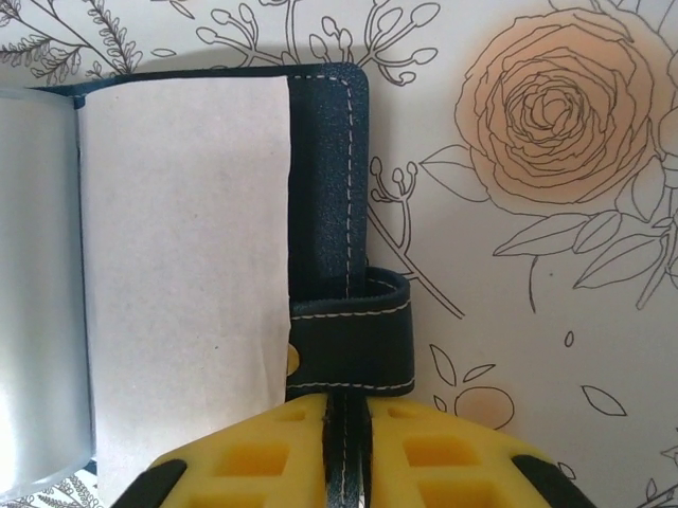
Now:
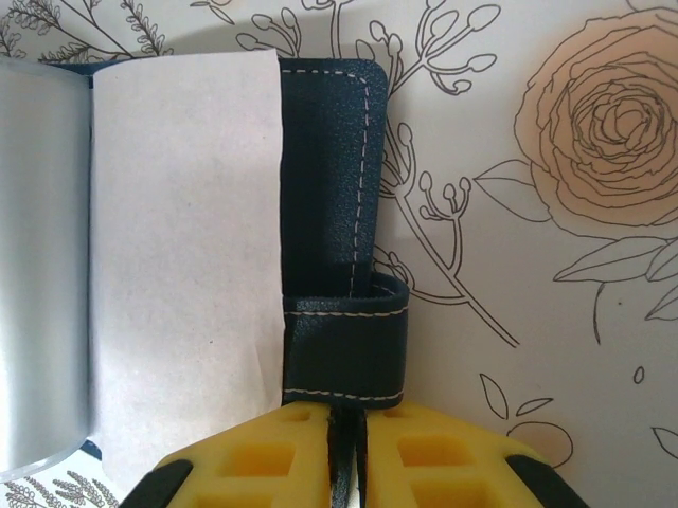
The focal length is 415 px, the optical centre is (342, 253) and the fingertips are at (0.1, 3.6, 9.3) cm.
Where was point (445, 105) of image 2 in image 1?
[393, 95]
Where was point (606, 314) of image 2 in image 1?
[540, 285]
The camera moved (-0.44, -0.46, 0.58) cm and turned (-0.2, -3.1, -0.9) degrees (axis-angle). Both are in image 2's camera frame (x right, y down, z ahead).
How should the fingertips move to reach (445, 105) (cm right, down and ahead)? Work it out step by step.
In image 1: (393, 95)
Lens distortion: small
Corrected for the turn = (393, 95) rotated by (0.2, 3.1, 0.9) degrees = (419, 93)
Parallax in x = 419 - 445 = -26 px
Pixels from centre = 419 - 342 = 77 px
Depth = (focal length * move right - pixels from centre * move ahead) / parallax = (415 * (-0.44) - 77 * 0.58) / (-26) = (-182.6 - 44.66) / (-26) = -227.26 / (-26) = 8.7 cm
Right of the camera = (x - centre x) * depth / focal length = (445 - 342) * 8.7 / 415 = 2.2 cm
Down from the camera = (y - centre y) * depth / focal length = (105 - 253) * 8.7 / 415 = -3.1 cm
From the fingertips = (right, down, depth) - fingertips = (2.2, -3.1, 8.7) - (0.1, 3.6, 9.3) = (2.1, -6.7, -0.6) cm
Between the fingers? no
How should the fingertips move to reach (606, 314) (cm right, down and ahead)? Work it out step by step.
In image 1: (540, 285)
Lens distortion: small
Corrected for the turn = (540, 285) rotated by (0.2, 3.1, 0.9) degrees = (568, 288)
Parallax in x = 568 - 606 = -38 px
Pixels from centre = 568 - 342 = 226 px
Depth = (focal length * move right - pixels from centre * move ahead) / parallax = (415 * (-0.44) - 226 * 0.58) / (-38) = (-182.6 - 131.08) / (-38) = -313.68 / (-38) = 8.3 cm
Right of the camera = (x - centre x) * depth / focal length = (606 - 342) * 8.3 / 415 = 5.3 cm
Down from the camera = (y - centre y) * depth / focal length = (314 - 253) * 8.3 / 415 = 1.2 cm
From the fingertips = (right, down, depth) - fingertips = (5.3, 1.2, 8.3) - (0.1, 3.6, 9.3) = (5.2, -2.4, -1.0) cm
Between the fingers? no
